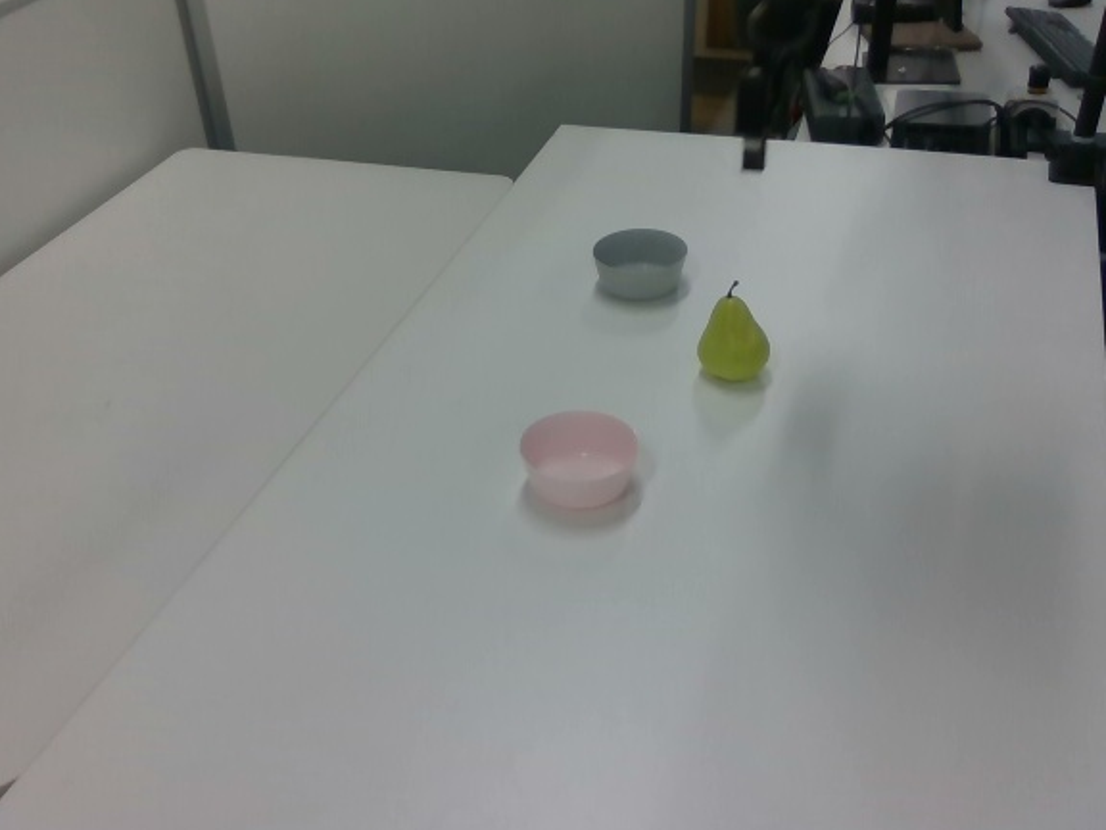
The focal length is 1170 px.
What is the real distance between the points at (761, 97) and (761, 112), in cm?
1.4
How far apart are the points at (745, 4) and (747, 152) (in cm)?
13.2
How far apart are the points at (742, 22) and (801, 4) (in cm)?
5.4
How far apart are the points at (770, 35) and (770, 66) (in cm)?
2.7
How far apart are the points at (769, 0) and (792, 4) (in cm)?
3.4
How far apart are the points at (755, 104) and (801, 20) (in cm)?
8.2
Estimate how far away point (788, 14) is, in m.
1.040
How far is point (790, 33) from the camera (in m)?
1.051
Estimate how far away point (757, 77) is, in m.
1.049
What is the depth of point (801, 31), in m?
1.053
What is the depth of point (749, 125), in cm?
107.6
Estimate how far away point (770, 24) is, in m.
1.047
